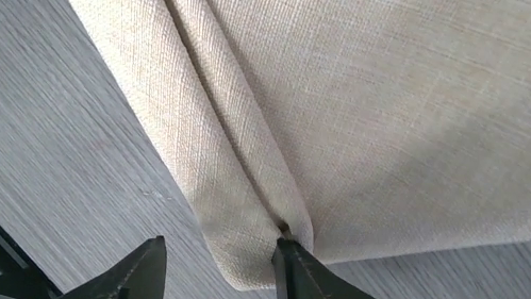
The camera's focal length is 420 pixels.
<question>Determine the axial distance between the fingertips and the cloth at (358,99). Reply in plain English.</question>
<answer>0.7 in more.</answer>
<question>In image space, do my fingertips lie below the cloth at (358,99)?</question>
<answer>Yes.</answer>
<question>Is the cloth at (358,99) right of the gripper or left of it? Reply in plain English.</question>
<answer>Hmm, right.</answer>
